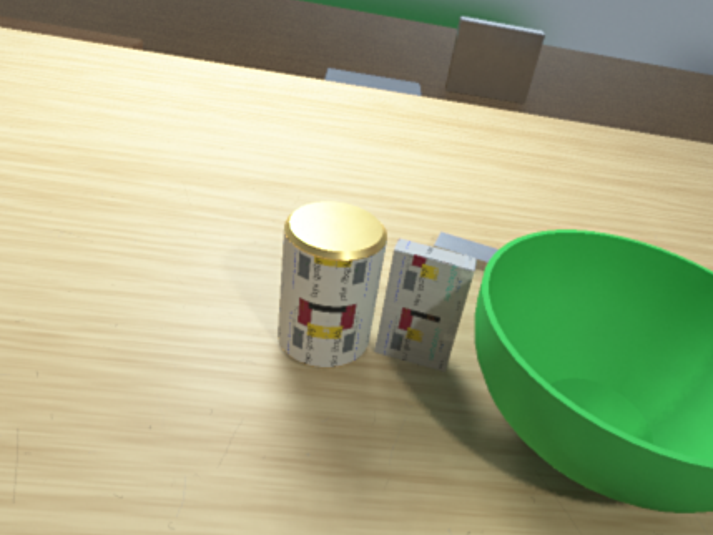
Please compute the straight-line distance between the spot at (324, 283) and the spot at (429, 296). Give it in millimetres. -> 81 millimetres
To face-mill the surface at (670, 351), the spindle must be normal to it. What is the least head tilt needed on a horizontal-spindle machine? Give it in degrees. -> 41 degrees
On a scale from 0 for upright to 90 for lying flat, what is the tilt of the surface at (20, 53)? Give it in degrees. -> 90 degrees
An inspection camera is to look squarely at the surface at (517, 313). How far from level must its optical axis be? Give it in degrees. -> 38 degrees
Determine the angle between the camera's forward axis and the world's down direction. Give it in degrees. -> 54 degrees
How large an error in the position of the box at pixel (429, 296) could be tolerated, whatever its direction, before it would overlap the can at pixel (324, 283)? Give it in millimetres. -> 6 millimetres
